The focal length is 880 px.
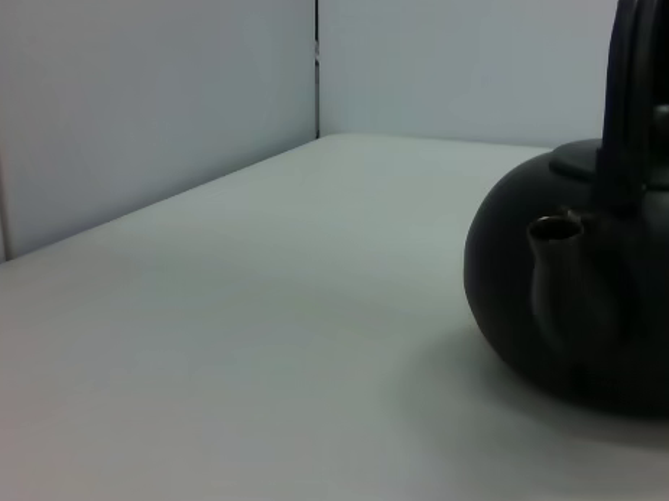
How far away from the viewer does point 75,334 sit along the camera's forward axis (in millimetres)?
409

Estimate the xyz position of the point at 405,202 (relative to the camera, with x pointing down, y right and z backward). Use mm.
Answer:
(-33, 49, -617)

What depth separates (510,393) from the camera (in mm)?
352

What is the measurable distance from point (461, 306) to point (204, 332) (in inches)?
4.99

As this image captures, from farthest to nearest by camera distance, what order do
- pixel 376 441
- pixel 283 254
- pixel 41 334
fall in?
pixel 283 254 → pixel 41 334 → pixel 376 441

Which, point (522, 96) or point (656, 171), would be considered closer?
point (656, 171)

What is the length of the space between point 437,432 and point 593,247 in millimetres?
86

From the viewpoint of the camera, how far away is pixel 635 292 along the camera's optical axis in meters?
0.297

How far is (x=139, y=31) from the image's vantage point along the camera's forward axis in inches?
23.29

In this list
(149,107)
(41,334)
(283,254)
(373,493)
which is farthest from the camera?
(149,107)

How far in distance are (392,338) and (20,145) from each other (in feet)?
0.844

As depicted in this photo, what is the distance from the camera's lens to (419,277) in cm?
47.6

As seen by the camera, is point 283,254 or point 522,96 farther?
point 522,96

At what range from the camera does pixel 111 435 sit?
0.323 meters

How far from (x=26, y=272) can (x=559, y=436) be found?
312mm

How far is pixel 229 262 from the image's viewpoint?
19.91 inches

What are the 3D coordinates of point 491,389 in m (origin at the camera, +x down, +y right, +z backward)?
(0.055, 0.062, -0.355)

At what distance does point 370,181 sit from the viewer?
678 millimetres

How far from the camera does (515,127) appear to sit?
0.788 meters

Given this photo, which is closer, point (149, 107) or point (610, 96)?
point (610, 96)

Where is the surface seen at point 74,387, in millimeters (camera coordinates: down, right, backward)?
(57, -107, -358)

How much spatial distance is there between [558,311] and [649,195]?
58mm

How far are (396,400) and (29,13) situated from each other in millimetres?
319
